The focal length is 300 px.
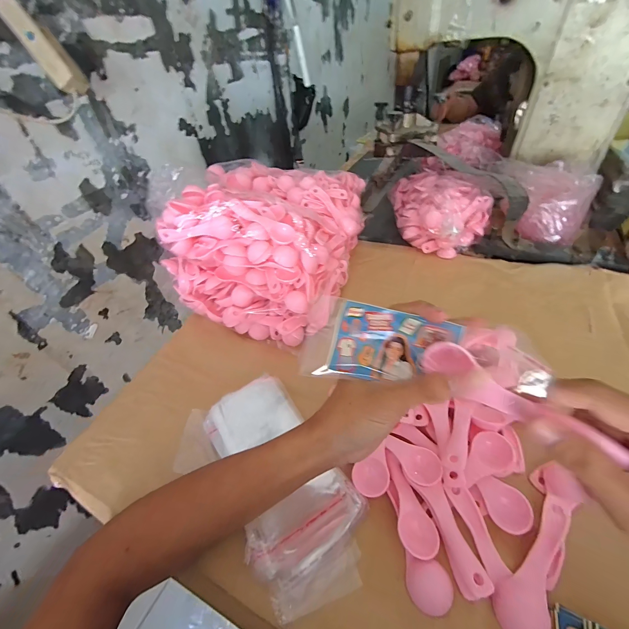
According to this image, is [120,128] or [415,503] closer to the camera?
[415,503]

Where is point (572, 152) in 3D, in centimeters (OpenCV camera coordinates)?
(56.0, -35.0, 64.9)

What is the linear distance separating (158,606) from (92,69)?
4.976 feet

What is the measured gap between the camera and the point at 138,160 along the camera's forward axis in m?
0.872

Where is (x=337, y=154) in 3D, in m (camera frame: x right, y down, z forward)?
(0.150, -1.031, 1.923)

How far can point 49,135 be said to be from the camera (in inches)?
27.25

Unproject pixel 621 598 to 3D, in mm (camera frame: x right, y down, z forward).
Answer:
(312, 289, 304)

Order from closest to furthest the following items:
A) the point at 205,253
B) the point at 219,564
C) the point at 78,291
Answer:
1. the point at 219,564
2. the point at 205,253
3. the point at 78,291

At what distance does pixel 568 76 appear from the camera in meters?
0.587

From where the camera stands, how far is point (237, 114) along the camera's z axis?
1159 millimetres

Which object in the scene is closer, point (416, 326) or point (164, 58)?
point (416, 326)

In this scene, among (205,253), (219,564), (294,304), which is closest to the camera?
(219,564)

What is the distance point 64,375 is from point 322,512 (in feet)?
2.900

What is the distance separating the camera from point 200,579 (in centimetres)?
27.3

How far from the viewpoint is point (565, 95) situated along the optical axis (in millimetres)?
606

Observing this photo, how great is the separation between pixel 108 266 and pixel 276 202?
2.163 feet

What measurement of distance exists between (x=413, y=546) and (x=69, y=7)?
1194 mm

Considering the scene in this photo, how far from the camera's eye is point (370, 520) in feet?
0.990

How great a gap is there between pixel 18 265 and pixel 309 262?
72.4cm

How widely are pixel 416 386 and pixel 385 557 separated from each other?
0.641ft

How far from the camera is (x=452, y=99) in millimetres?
1311

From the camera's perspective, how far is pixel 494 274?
54.8 cm

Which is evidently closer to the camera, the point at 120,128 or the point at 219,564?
the point at 219,564
